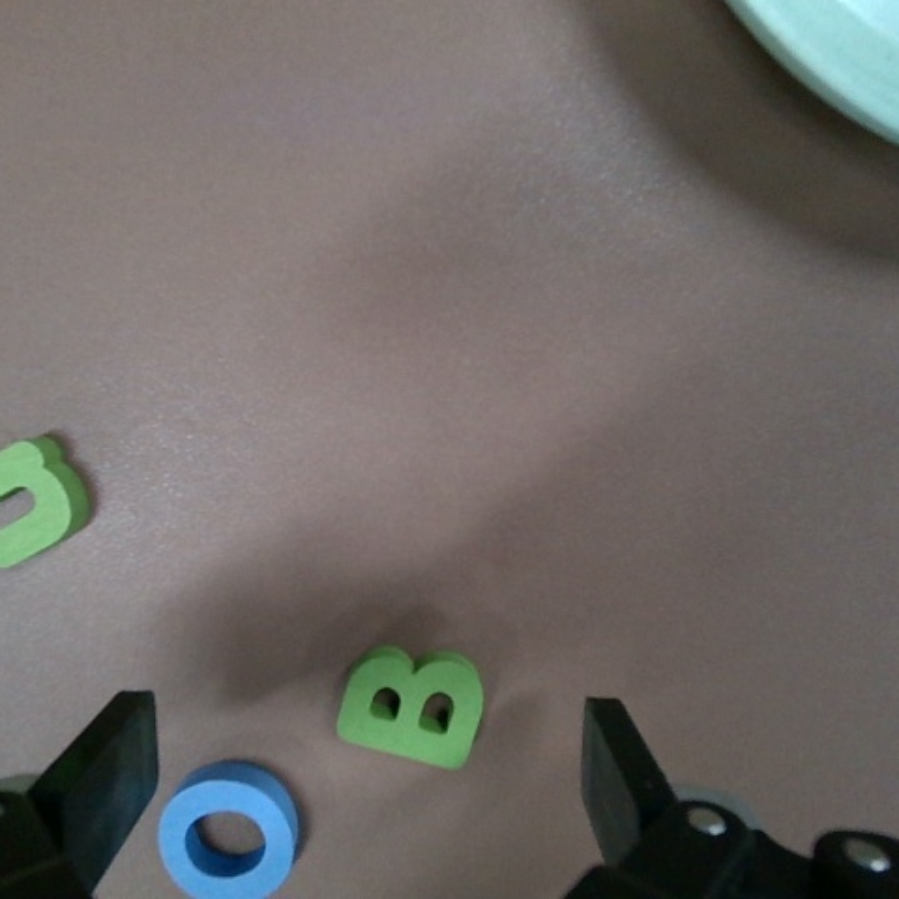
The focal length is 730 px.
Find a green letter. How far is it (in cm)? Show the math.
Pixel: (399, 729)
Endpoints: (349, 683), (481, 718)
Size in pixels = sqrt((481 - 349)^2 + (718 - 683)^2) = 137 px
True size: about 3.1 cm
Distance = focal length * true size / size in pixels = 730 * 3.1 / 137 = 16.5 cm
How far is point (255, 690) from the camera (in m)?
0.170
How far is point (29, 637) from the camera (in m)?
0.168
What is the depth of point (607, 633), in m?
0.168
